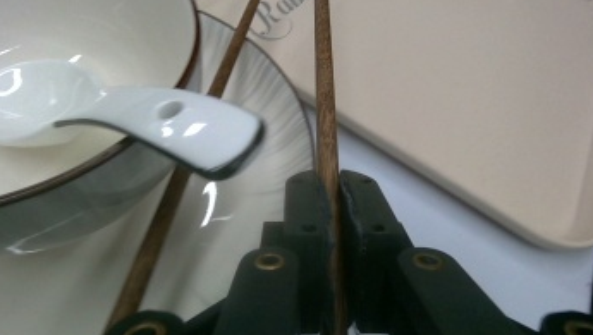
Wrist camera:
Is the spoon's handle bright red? No, it's white.
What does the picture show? A black gripper holds a brown wooden chopstick near a plate with another chopstick, a bowl with a white spoon, and a beige tray.
Which has the lower depth value, the white spoon at (152, 122) or point (294, 23)? the white spoon at (152, 122)
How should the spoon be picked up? Grip it gently by the handle that sticks out over the bowl's rim, then lift it clear of the bowl.
